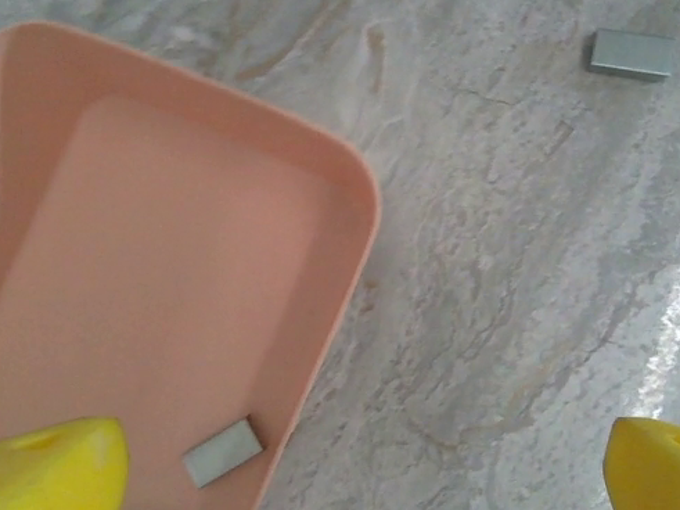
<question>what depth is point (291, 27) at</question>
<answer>The camera is 192 millimetres from point (291, 27).</answer>
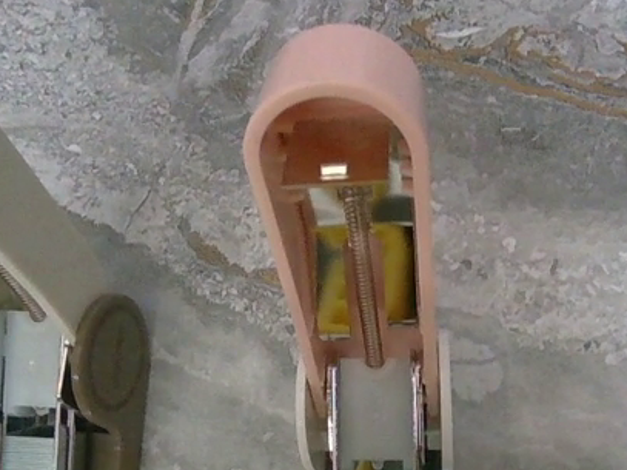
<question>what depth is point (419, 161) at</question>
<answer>The camera is 73 millimetres from point (419, 161).</answer>
